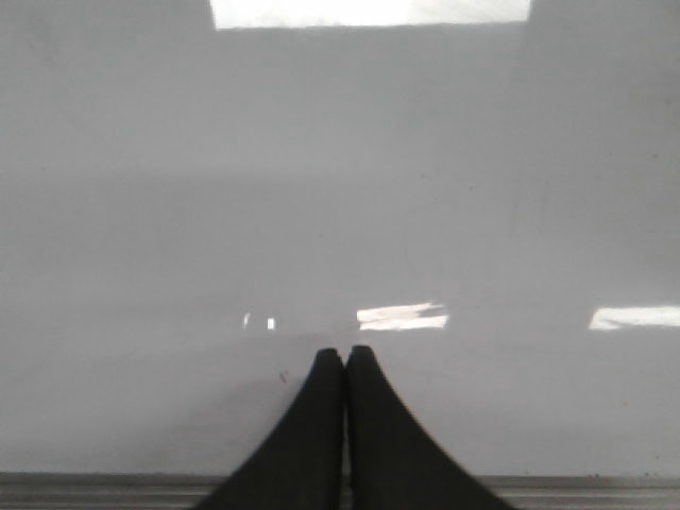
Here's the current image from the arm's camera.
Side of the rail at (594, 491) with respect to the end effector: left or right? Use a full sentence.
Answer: The rail at (594, 491) is positioned to the gripper's right.
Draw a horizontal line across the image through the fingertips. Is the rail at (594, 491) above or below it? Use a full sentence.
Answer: The rail at (594, 491) appears below the fingertips in the image.
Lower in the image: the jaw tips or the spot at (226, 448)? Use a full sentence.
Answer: The spot at (226, 448) is lower in the image.
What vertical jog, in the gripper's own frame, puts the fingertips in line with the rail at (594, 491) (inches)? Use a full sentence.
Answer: Aligning the fingers with the rail at (594, 491), as seen in the wrist camera, takes a vertical move of 1.8 in down.
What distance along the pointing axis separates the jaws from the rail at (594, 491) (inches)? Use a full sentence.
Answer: Moving straight along its axis, the tool tip reaches the level of the rail at (594, 491) after 0.6 in.
